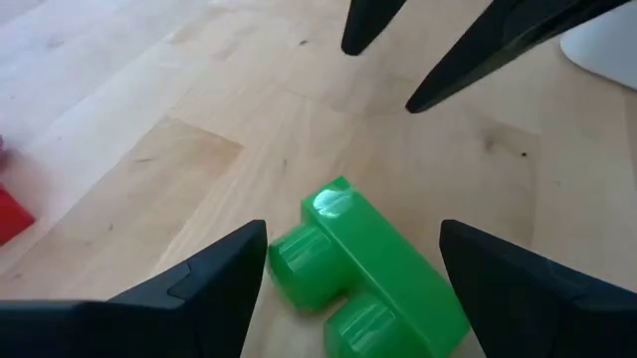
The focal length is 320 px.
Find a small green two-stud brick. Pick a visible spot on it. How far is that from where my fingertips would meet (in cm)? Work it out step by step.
Where the fingertips would meet: pixel (351, 238), depth ≈ 11.0 cm
Small green two-stud brick: pixel (370, 280), depth ≈ 9.4 cm
Forward = object depth - fingertip depth = 9.4 - 11.0 = -1.6 cm
Right of the fingertips ≈ 0.4 cm
Down from the fingertips ≈ 1.0 cm
Straight-line distance = sqrt(forward^2 + right^2 + down^2) = sqrt((-1.6)^2 + 0.4^2 + 1.0^2) = 1.9 cm
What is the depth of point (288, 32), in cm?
20.5
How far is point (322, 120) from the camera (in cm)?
16.6
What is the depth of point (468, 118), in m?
0.172
